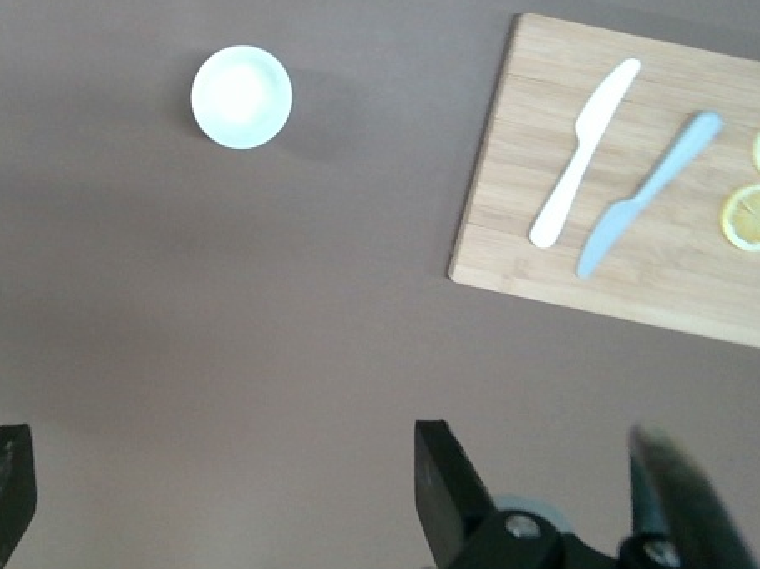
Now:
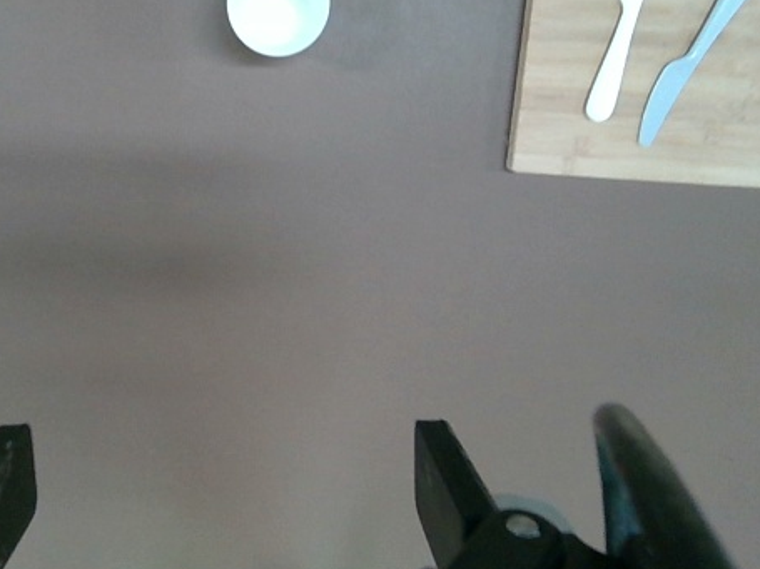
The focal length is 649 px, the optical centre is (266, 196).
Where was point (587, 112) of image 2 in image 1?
[530, 236]
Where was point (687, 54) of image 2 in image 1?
[634, 196]
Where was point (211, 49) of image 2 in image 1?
[178, 119]
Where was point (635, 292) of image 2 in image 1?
[554, 411]
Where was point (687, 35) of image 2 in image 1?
[636, 179]
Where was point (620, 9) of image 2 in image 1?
[576, 143]
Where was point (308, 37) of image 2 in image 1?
[266, 134]
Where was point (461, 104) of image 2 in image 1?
[412, 208]
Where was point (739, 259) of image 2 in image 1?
[657, 394]
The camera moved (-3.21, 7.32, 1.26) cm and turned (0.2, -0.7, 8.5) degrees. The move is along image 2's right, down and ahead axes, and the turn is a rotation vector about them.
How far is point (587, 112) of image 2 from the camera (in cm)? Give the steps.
In image 1: (530, 236)
Lens distortion: small
Corrected for the turn = (530, 236) rotated by (-0.2, 0.7, -8.5) degrees = (542, 198)
Shift in y = 198 - 112 = 86 px
Pixels from centre = 198 - 196 = 2 px
Depth = (focal length * move down - pixels from centre * move ahead) / shift = (649 * 7.32 - 2 * 1.26) / 86 = (4750.68 - 2.52) / 86 = 4748.16 / 86 = 55.2 cm
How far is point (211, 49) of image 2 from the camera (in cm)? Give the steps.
In image 1: (178, 119)
Lens distortion: small
Corrected for the turn = (178, 119) rotated by (-0.2, 0.7, -8.5) degrees = (176, 135)
Shift in y = 135 - 49 = 86 px
Pixels from centre = 135 - 196 = -61 px
Depth = (focal length * move down - pixels from centre * move ahead) / shift = (649 * 7.32 - (-61) * 1.26) / 86 = (4750.68 - (-76.86)) / 86 = 4827.54 / 86 = 56.1 cm
